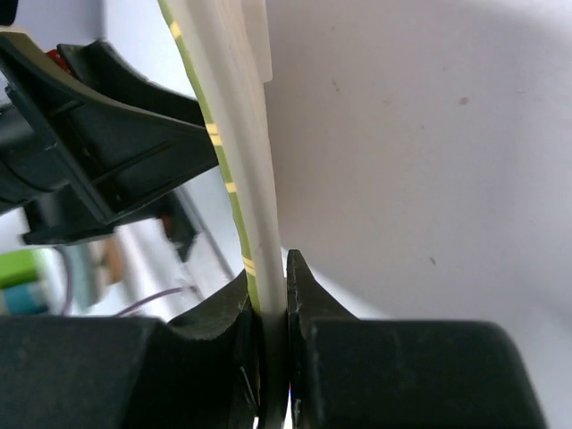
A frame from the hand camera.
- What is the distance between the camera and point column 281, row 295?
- ~8.9 centimetres
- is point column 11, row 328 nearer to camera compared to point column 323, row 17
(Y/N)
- Y
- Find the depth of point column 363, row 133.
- ~19.5 centimetres
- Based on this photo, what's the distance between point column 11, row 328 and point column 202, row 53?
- ~5.0 centimetres
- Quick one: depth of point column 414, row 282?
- ~19.4 centimetres
